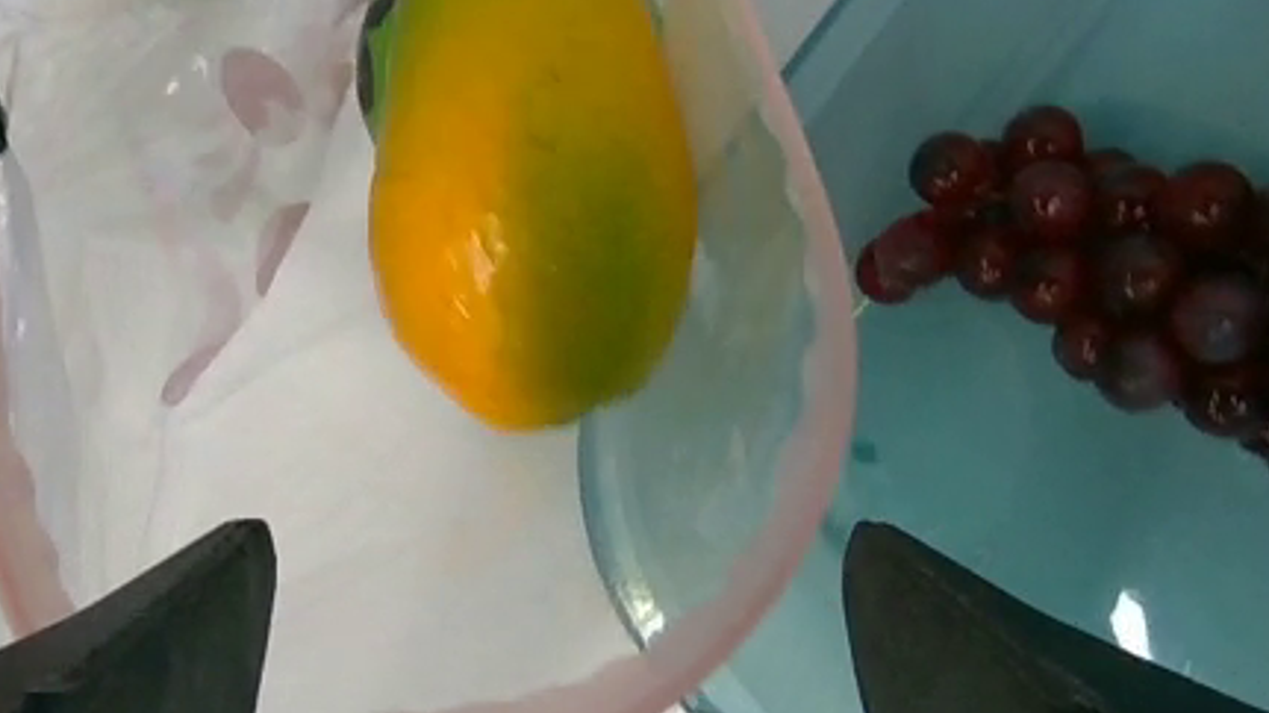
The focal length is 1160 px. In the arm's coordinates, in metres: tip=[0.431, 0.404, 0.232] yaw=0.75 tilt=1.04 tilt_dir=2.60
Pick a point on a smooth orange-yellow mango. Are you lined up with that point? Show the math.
Smooth orange-yellow mango: at (534, 166)
Spot straight below the gripper: (869, 538)
Error right in the image ≈ -0.024 m
Error up in the image ≈ 0.066 m
Image right, in the arm's axes = (cos(yaw), sin(yaw)) = (cos(0.75), sin(0.75)) = (0.732, 0.682)
Image up, in the arm's axes = (-sin(yaw), cos(yaw)) = (-0.682, 0.732)
Move = error right × image right + error up × image up = -0.024 × (0.732, 0.682) + 0.066 × (-0.682, 0.732) = (-0.063, 0.032) m
Goal = tip + move = (0.431, 0.404) + (-0.063, 0.032) = (0.368, 0.436) m
Distance to move = √((-0.063)² + 0.032²) = 0.071 m
Lined up (within 0.02 m)? 0.071 ≥ 0.02, so no
